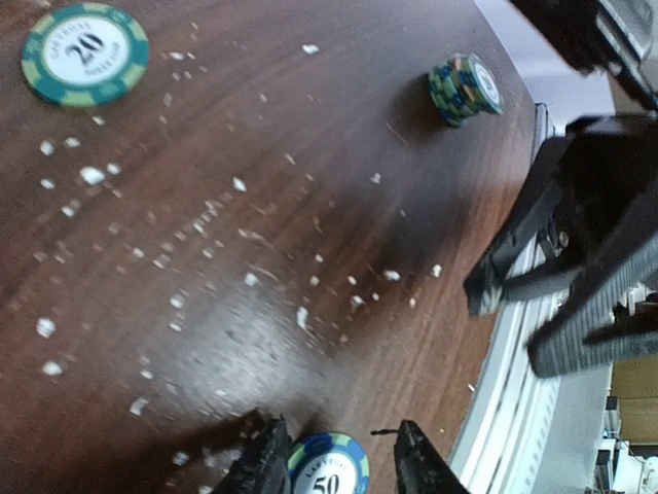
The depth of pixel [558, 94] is 0.42 meters.
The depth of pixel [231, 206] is 0.10 meters.
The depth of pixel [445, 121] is 0.20 meters.
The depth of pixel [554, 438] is 0.26 meters.
